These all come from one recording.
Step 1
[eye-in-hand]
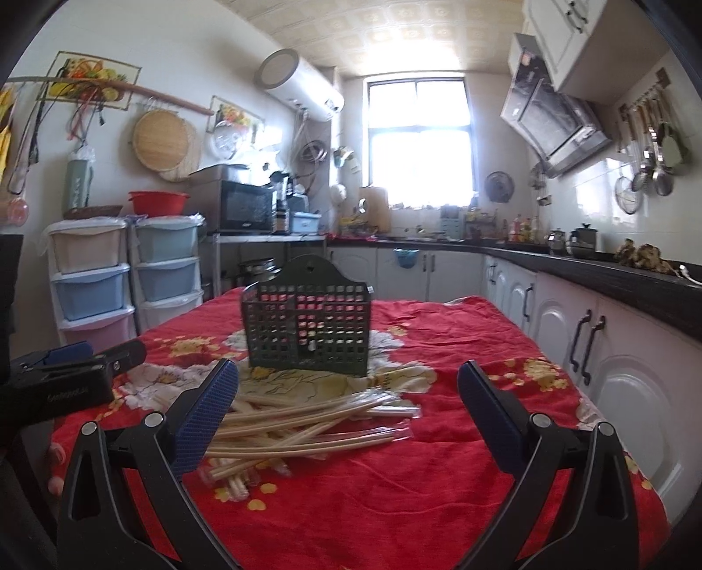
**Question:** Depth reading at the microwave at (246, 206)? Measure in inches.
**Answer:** Along the camera's viewing axis, the microwave at (246, 206) is 51.0 inches out.

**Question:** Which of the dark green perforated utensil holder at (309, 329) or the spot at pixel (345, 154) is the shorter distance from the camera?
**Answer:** Measured from the camera, the closer of the dark green perforated utensil holder at (309, 329) and the spot at pixel (345, 154) is the dark green perforated utensil holder at (309, 329).

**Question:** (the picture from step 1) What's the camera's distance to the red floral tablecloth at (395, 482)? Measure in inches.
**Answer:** Relative to the camera, the red floral tablecloth at (395, 482) sits at a depth of 6.7 inches.

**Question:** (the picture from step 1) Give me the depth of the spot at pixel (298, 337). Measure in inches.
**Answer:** Seen from the camera, the spot at pixel (298, 337) lies at a depth of 13.9 inches.

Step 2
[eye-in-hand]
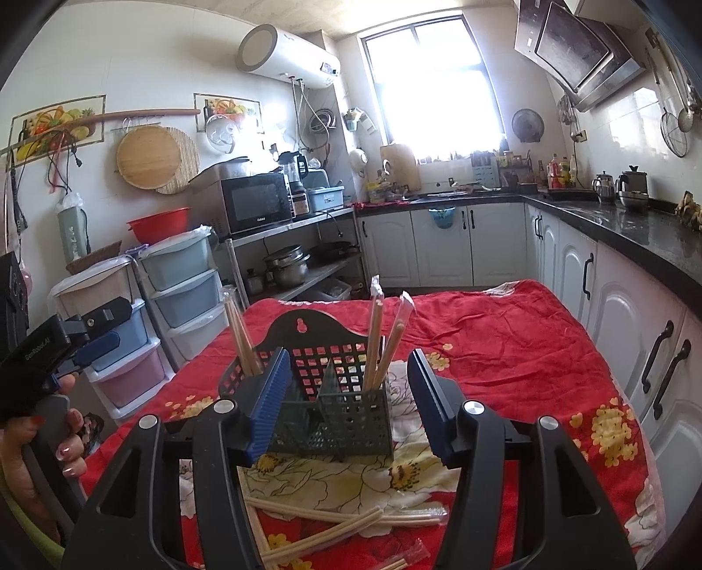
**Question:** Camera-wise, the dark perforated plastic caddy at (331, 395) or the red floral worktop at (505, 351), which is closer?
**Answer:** Between the red floral worktop at (505, 351) and the dark perforated plastic caddy at (331, 395), the nearer to the camera turns out to be the dark perforated plastic caddy.

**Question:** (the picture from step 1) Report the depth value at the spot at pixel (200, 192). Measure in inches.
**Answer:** From where the picture was taken, the spot at pixel (200, 192) is about 46.4 inches away.

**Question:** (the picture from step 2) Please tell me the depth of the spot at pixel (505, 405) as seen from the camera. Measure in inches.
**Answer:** Seen from the camera, the spot at pixel (505, 405) lies at a depth of 10.4 inches.

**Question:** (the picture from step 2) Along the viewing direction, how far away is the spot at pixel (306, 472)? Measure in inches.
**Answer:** From the lens, the spot at pixel (306, 472) is about 9.3 inches away.

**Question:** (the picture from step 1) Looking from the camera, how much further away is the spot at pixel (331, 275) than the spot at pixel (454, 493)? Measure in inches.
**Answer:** From the camera, the spot at pixel (331, 275) is more distant than the spot at pixel (454, 493) by 10.0 inches.

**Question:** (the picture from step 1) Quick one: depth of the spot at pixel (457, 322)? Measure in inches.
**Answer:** The distance from the camera to the spot at pixel (457, 322) is 21.7 inches.

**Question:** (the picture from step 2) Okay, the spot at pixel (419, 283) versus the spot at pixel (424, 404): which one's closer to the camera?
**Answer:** From the camera's viewpoint, the closer of the spot at pixel (419, 283) and the spot at pixel (424, 404) is the spot at pixel (424, 404).

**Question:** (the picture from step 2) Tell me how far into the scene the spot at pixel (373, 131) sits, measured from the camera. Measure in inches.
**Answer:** In camera coordinates, the spot at pixel (373, 131) has a depth of 87.2 inches.

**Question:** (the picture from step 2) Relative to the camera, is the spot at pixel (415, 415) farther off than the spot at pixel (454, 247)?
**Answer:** No

